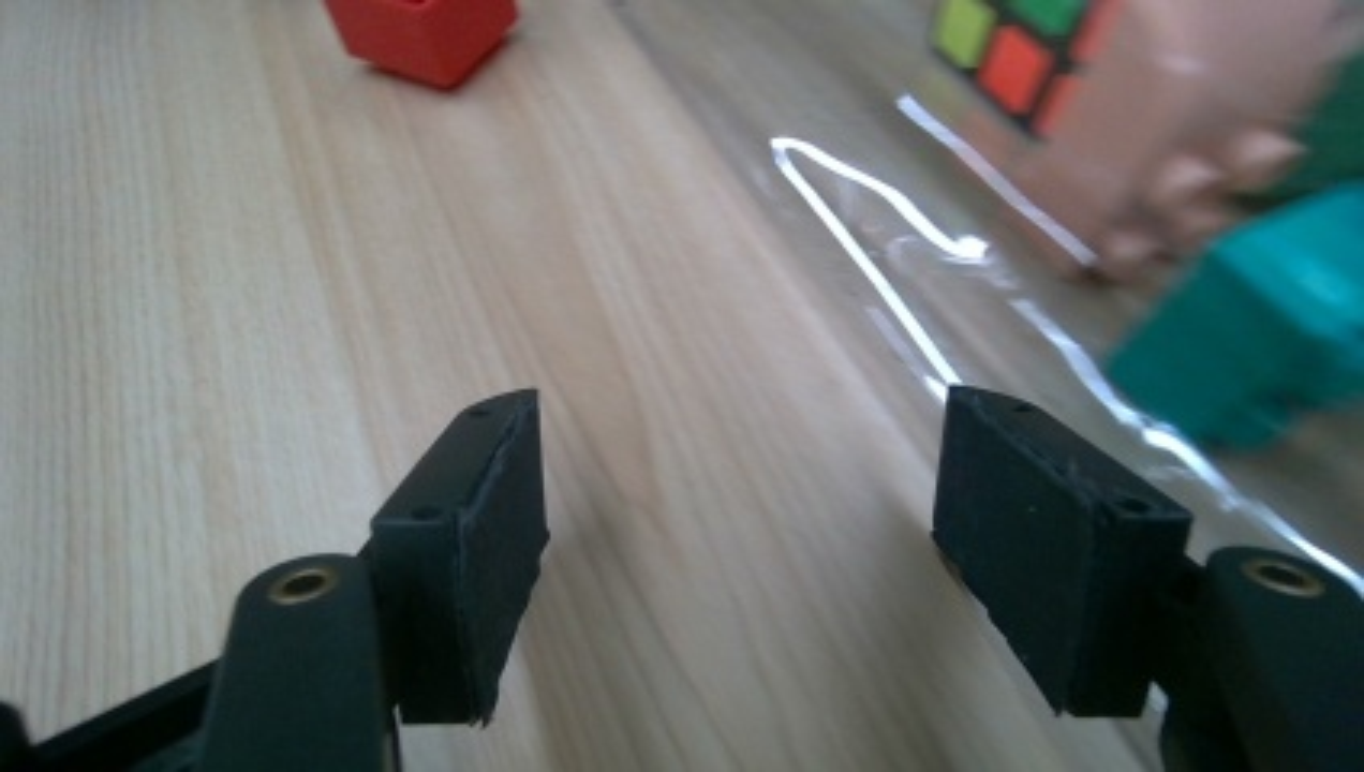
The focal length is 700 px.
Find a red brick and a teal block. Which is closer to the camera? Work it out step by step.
Red brick: pixel (419, 36), depth ~ 15.4 cm
Teal block: pixel (1272, 332), depth ~ 9.5 cm
Depths: 9.5 < 15.4
Answer: teal block
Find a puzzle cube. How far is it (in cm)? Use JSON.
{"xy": [1011, 49], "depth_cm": 14.9}
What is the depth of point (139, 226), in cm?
14.8
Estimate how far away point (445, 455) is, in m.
0.074
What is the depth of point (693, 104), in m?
0.163
